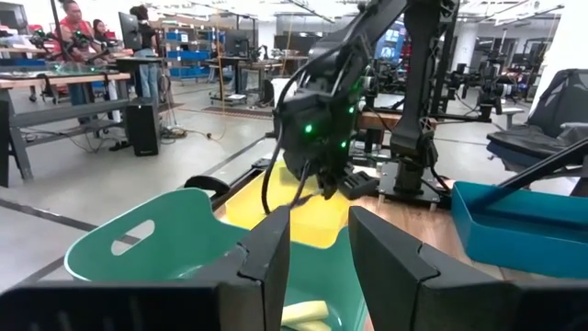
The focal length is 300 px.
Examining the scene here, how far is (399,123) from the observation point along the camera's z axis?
64.2cm

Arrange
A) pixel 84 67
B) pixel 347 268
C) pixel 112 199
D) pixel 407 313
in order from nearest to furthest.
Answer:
pixel 407 313
pixel 347 268
pixel 112 199
pixel 84 67

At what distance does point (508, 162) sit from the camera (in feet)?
7.06

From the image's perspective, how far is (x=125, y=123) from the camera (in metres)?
3.25

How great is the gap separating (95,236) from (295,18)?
5537 mm

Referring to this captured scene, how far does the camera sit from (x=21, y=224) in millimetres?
1970

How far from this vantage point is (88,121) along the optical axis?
3632 millimetres

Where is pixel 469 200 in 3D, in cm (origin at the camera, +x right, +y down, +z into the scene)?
(36.4, 6.9, 61.7)

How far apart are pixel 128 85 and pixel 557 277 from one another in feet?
14.11

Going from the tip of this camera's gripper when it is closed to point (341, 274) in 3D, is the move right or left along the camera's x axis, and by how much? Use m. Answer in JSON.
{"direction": "right", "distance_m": 0.044}

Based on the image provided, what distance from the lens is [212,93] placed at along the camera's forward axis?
227.82 inches

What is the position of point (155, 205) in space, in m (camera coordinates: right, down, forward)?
(-0.175, 0.047, 0.369)

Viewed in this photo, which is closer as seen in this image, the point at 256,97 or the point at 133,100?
the point at 133,100

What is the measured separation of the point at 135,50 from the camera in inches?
148.47

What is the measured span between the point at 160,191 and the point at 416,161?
233.8 centimetres

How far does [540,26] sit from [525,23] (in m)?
0.18

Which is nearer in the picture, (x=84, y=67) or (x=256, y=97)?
(x=84, y=67)

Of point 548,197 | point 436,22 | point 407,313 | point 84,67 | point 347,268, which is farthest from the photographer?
point 84,67

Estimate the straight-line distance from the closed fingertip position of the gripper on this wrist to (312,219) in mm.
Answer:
470

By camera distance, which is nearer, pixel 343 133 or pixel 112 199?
pixel 343 133

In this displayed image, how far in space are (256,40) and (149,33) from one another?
6.633 ft

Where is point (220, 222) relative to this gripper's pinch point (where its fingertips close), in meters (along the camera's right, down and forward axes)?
(-0.114, 0.057, 0.302)

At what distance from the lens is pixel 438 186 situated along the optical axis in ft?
2.23

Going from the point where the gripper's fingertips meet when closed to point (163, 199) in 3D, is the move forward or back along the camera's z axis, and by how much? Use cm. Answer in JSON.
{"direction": "forward", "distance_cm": 26.8}

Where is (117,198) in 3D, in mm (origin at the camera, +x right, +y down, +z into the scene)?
(-1432, 242, 2364)

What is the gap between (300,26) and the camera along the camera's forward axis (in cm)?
518.0

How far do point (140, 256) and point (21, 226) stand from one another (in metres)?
2.30
